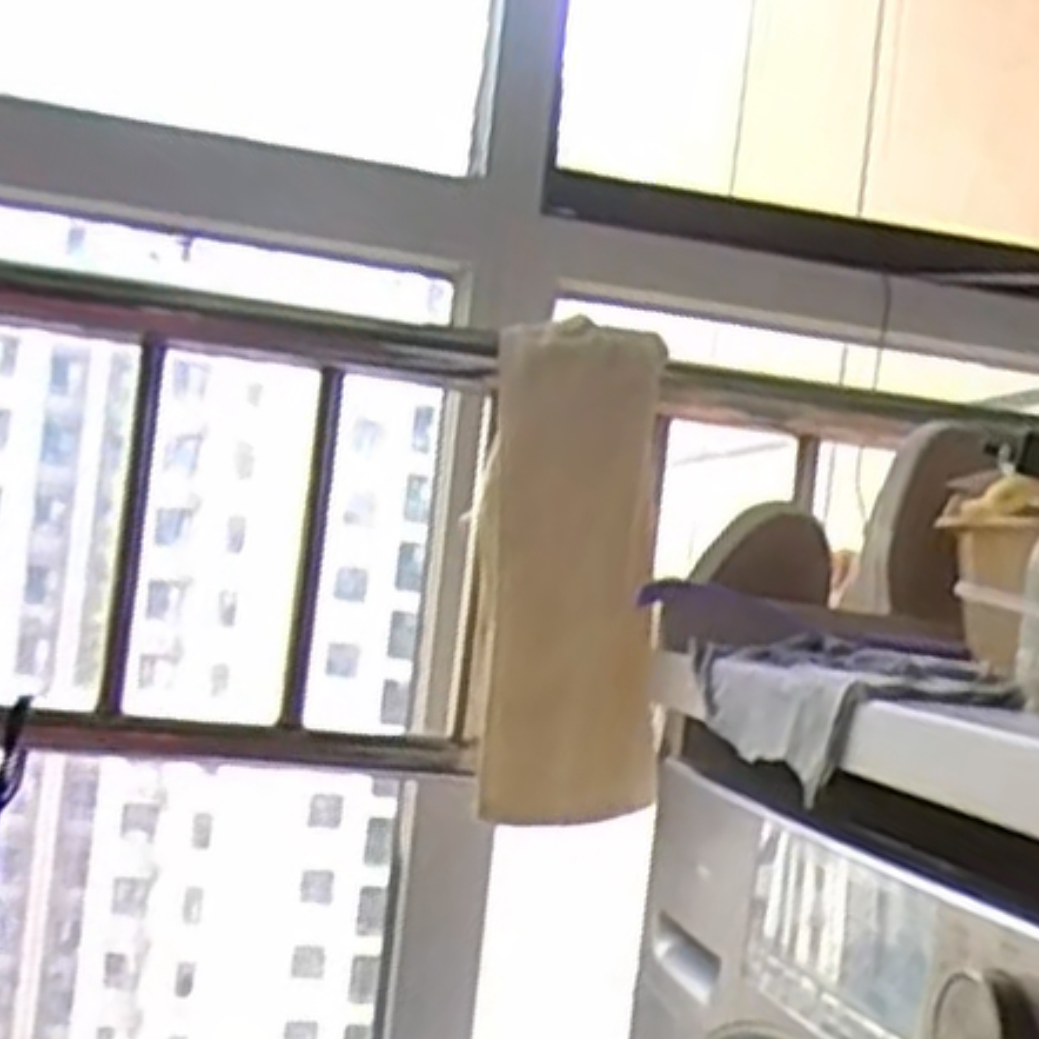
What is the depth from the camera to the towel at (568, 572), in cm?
114.8
